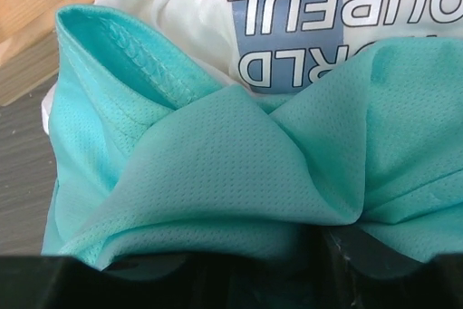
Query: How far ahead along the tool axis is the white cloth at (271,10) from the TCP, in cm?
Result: approx. 3.4 cm
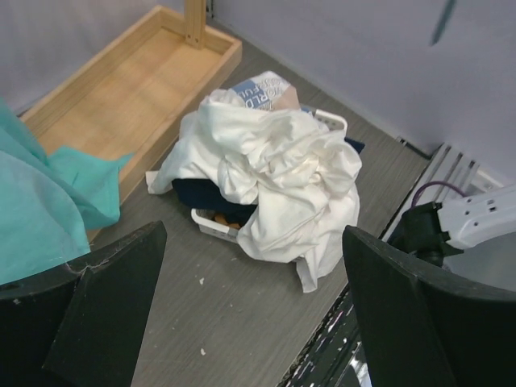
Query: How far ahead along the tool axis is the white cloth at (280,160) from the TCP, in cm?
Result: approx. 22.0 cm
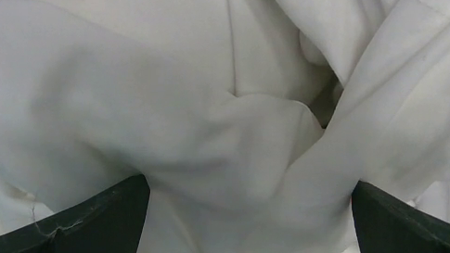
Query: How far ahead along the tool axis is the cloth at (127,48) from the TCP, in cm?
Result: approx. 2.1 cm
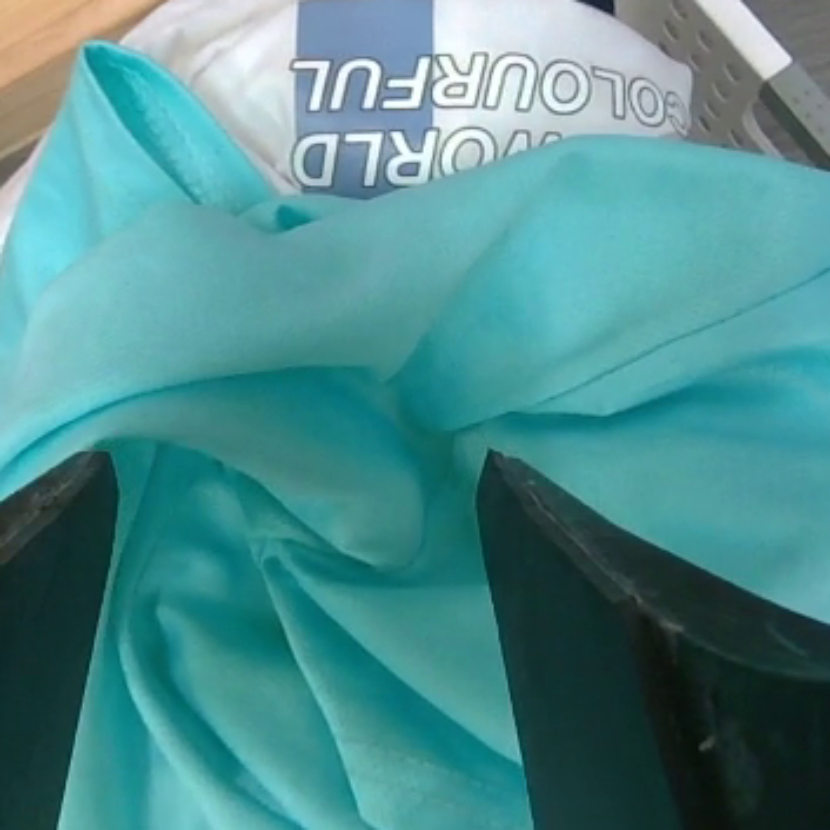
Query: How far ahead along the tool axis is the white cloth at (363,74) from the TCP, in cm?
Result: approx. 10.4 cm
